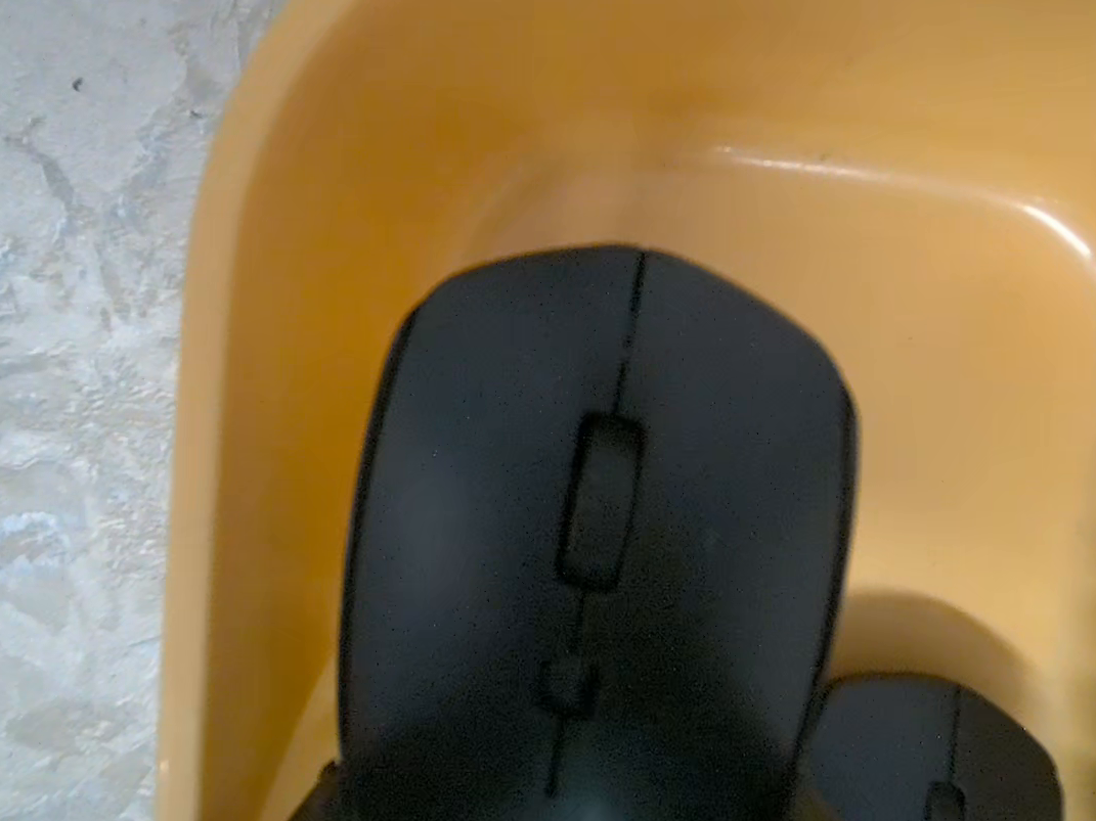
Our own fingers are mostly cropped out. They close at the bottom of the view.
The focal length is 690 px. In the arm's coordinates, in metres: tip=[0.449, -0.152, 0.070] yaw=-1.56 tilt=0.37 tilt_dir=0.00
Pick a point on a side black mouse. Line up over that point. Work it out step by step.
Side black mouse: pixel (650, 469)
Spot straight below the gripper: (573, 809)
Offset right in the picture ≈ 0.009 m
Offset up in the picture ≈ 0.047 m
Picture right, in the arm's axes = (cos(yaw), sin(yaw)) = (cos(-1.56), sin(-1.56)) = (0.011, -1.000)
Picture up, in the arm's axes = (-sin(yaw), cos(yaw)) = (1.000, 0.011)
Move = offset right * picture right + offset up * picture up = 0.009 * (0.011, -1.000) + 0.047 * (1.000, 0.011) = (0.047, -0.008) m
Target = tip + move = (0.449, -0.152) + (0.047, -0.008) = (0.496, -0.160) m
Length of the move = sqrt(0.047^2 + (-0.008)^2) = 0.048 m
Lined up before the move (within 0.02 m)? 0.048 >= 0.02, so no
